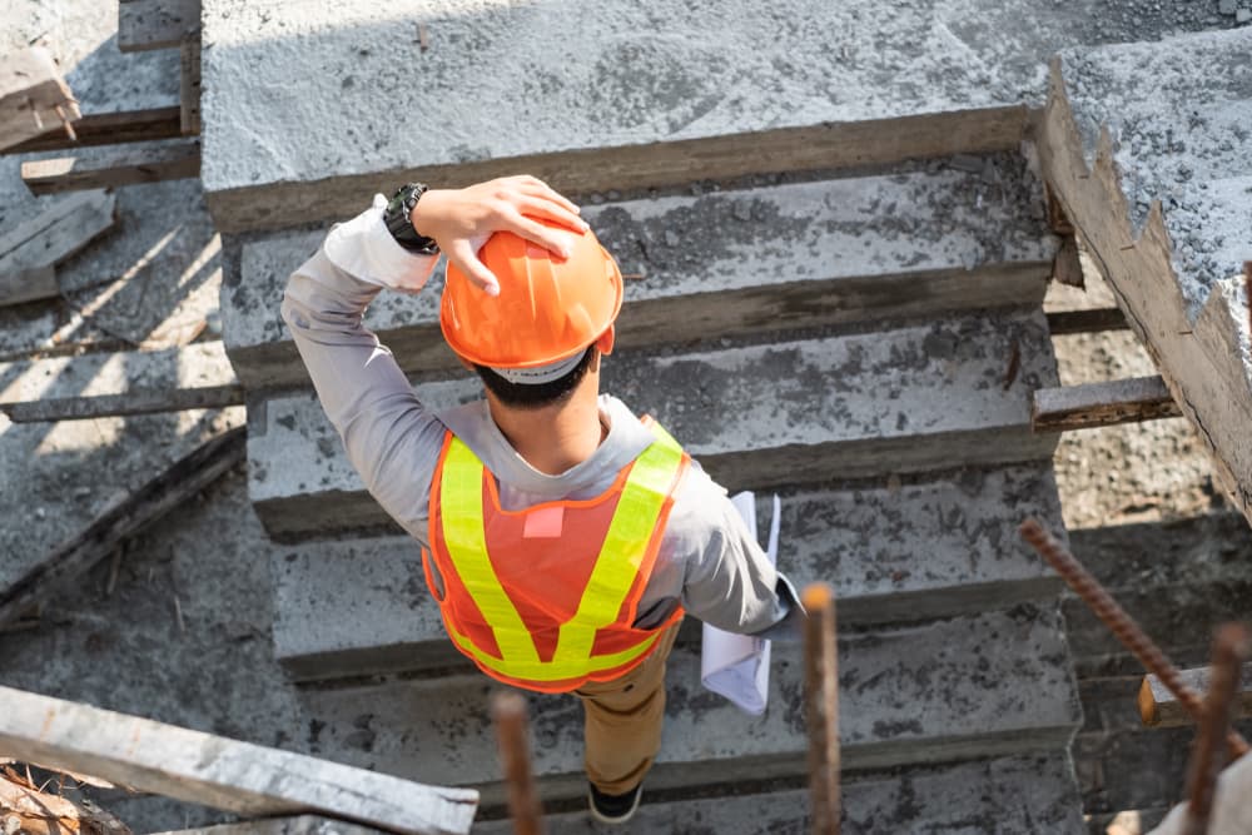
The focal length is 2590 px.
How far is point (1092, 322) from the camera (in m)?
9.28
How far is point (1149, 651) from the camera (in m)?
3.19
